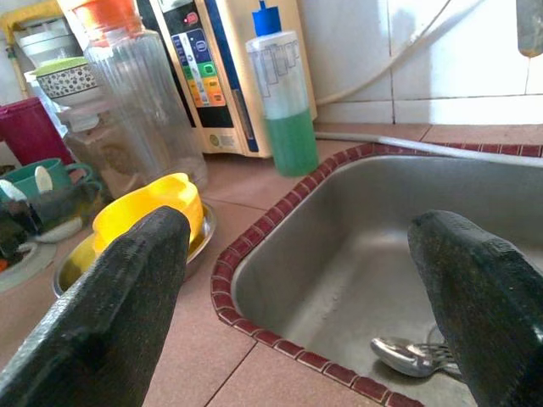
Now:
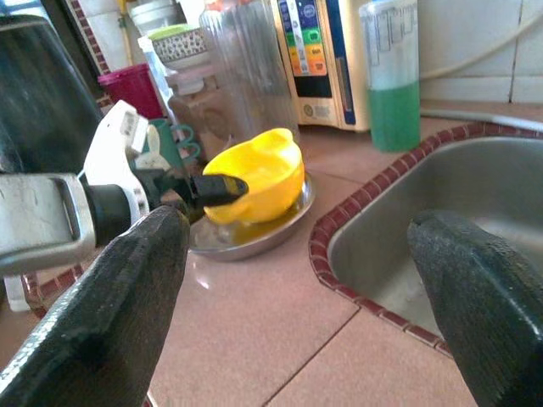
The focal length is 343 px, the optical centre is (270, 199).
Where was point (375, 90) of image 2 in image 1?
[270, 119]
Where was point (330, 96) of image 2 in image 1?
[232, 125]
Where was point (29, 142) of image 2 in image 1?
out of view
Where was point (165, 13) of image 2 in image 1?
[60, 44]
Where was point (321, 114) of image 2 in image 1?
[227, 143]
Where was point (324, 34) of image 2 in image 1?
[218, 67]
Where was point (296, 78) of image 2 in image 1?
[198, 109]
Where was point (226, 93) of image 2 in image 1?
[124, 129]
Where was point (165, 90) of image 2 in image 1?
[60, 126]
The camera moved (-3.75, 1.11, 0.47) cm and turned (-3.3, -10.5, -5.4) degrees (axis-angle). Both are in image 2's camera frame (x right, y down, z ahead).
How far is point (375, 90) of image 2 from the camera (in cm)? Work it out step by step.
Same point in image 1: (270, 119)
Lens distortion: small
With the camera's turn undone = (270, 119) rotated by (3.3, 10.5, 5.4) degrees = (343, 99)
Disparity in x = 343 - 375 = -32 px
Pixels from centre = 343 - 270 = 73 px
Depth = (focal length × move right - pixels from centre × move ahead) / disparity = (343 × (-3.75) - 73 × 0.47) / (-32) = (-1286.25 - 34.31) / (-32) = -1320.56 / (-32) = 41.3 cm
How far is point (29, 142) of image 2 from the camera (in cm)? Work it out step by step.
Same point in image 1: out of view, so can't triangulate
Depth ≈ 43.9 cm
